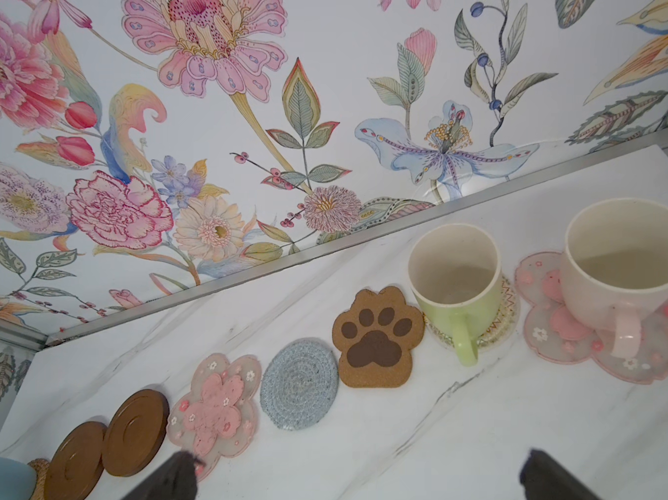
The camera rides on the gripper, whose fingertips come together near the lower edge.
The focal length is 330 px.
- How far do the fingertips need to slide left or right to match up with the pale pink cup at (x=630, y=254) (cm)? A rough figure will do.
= right by 25
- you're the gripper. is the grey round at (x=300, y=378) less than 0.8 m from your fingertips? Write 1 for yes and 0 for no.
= 1
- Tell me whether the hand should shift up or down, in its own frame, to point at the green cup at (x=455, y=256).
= down
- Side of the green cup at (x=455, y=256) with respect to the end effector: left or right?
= right
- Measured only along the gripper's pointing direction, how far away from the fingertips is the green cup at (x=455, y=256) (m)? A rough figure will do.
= 0.25
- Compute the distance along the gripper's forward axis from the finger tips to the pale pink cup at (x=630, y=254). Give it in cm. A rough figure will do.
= 21
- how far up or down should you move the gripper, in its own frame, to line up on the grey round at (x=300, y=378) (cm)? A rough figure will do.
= down by 20
